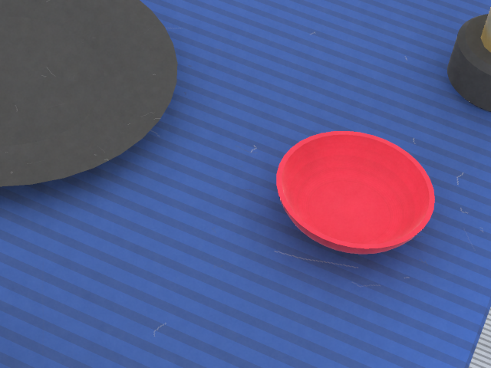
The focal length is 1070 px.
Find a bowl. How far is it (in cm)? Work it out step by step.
Location: (354, 192)
Edges: (277, 175), (432, 210)
Size in pixels = sqrt((432 - 277)**2 + (210 - 175)**2) = 159 px
Real size ~ 8.8 cm
Distance = focal length * real size / size in pixels = 1070 * 8.8 / 159 = 59.2 cm
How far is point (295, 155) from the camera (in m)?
0.614
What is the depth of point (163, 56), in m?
0.670
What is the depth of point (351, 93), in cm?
68.8
